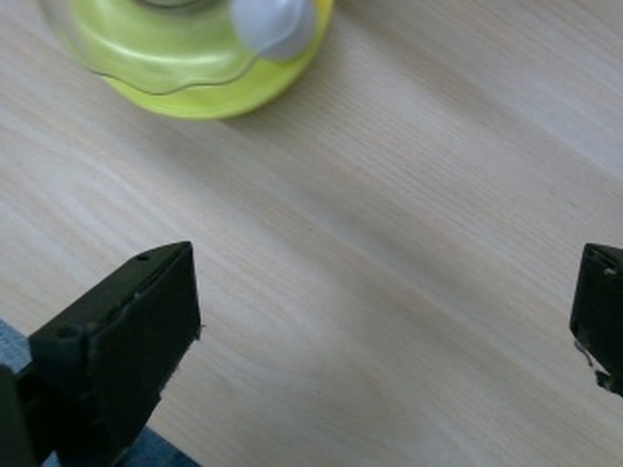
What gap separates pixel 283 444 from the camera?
17.1 cm

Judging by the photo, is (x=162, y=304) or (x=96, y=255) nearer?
(x=162, y=304)

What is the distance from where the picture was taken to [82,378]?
0.063 meters

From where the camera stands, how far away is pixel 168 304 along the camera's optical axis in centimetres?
8.4

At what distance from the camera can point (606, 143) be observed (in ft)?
0.504

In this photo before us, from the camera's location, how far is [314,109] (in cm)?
17.0

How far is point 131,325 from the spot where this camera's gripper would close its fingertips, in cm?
6.2

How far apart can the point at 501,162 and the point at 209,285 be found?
12.6cm

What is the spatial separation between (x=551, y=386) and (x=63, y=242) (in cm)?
20.7

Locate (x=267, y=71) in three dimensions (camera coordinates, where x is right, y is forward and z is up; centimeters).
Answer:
(-1.4, 13.6, 5.2)

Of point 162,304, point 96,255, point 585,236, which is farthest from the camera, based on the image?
point 96,255

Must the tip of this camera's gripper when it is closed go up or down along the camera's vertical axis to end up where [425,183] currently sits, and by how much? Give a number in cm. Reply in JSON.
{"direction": "up", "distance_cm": 2.8}

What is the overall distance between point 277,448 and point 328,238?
0.286ft

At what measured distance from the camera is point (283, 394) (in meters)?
0.171

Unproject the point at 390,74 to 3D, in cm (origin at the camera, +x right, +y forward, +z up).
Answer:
(3.1, 16.6, 6.3)

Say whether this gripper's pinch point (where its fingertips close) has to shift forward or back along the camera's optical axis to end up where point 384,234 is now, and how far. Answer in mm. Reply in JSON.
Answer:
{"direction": "forward", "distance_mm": 54}

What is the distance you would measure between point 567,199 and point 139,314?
0.154 meters

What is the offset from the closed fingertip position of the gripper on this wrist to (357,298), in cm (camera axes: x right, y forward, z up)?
(0.0, 5.6, -1.7)

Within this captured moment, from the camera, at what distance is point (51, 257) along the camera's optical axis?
0.610 ft

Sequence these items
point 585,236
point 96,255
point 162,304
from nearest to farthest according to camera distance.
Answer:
point 162,304 → point 585,236 → point 96,255

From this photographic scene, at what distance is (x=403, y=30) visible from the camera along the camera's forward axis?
0.165 metres

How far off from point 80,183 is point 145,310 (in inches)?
5.17

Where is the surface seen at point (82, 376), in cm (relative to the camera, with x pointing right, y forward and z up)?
(-3.3, 6.3, -2.1)

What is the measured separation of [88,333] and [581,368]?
0.168m

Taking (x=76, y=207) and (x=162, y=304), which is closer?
(x=162, y=304)

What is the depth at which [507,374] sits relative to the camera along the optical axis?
159mm
